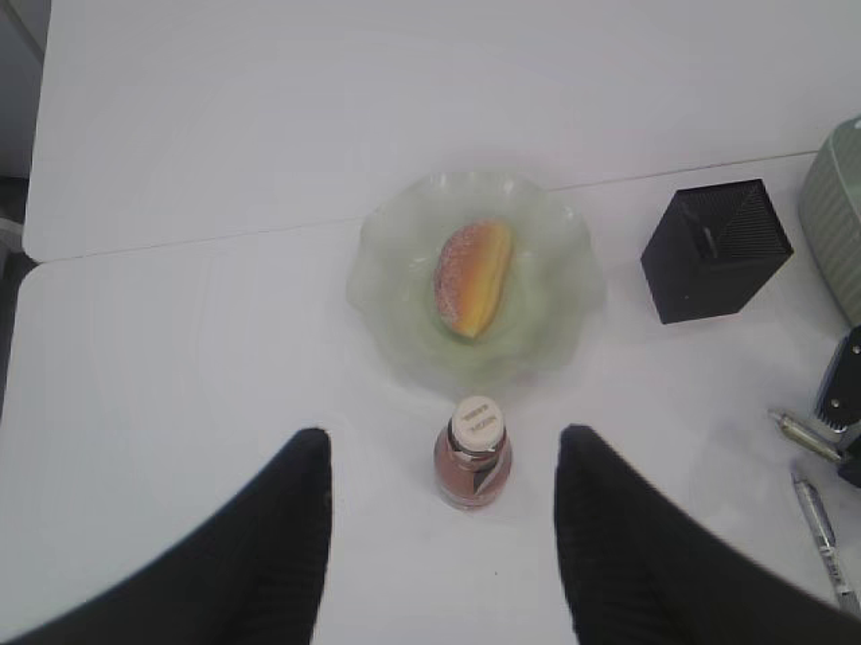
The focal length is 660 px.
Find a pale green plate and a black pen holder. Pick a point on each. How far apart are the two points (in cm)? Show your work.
Pale green plate: pixel (554, 285), depth ≈ 60.0 cm
Black pen holder: pixel (719, 242), depth ≈ 52.2 cm
Offset across the image ≈ 11.8 cm
Depth offset = 60.0 − 52.2 = 7.8 cm
Straight-line distance = √(offset across the image² + depth offset²) = √(11.8² + 7.8²) = 14.1 cm
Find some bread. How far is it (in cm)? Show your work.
Location: (476, 254)
Edges: (456, 332), (483, 221)
Size in the image = √((483 − 456)² + (332 − 221)²) = 114 px
Physical size ≈ 10.5 cm
Depth = focal length × physical size / size in the image = 660 × 10.5 / 114 = 60.8 cm
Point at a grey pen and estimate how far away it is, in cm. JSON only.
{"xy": [809, 496], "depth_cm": 52.3}
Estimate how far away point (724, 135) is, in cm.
69.5
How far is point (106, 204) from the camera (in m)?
0.675
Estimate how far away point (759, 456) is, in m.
0.544
